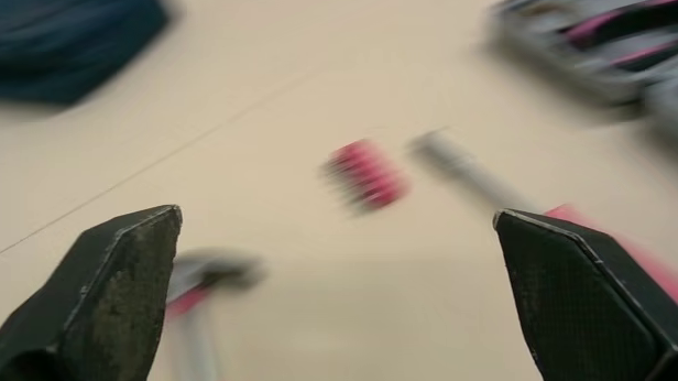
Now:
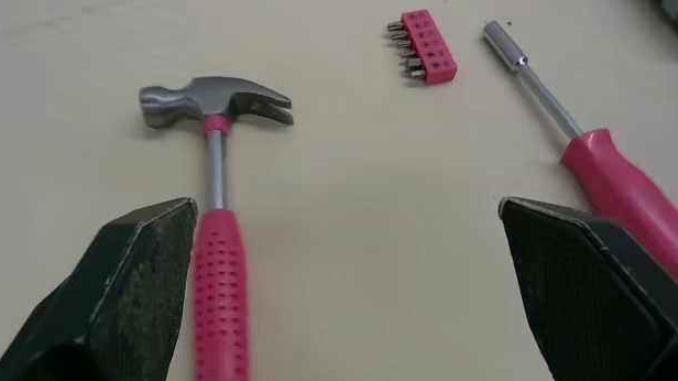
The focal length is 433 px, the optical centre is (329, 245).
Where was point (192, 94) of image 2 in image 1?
hidden
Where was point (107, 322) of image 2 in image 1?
on the gripper
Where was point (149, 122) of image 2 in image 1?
hidden
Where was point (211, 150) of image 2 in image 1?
hidden
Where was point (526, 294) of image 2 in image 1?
on the gripper
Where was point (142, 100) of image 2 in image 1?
hidden
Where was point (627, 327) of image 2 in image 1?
on the gripper
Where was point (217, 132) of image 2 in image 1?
hidden
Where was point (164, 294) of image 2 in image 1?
on the gripper
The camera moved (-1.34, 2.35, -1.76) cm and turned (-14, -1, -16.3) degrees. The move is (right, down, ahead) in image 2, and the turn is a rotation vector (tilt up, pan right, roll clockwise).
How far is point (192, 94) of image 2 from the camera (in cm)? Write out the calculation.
Match in image 1: hidden, so can't triangulate
Depth by eye ≈ 21.8 cm
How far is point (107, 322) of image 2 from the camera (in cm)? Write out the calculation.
Match in image 1: it moves with the camera, so can't triangulate
Depth by eye ≈ 5.8 cm
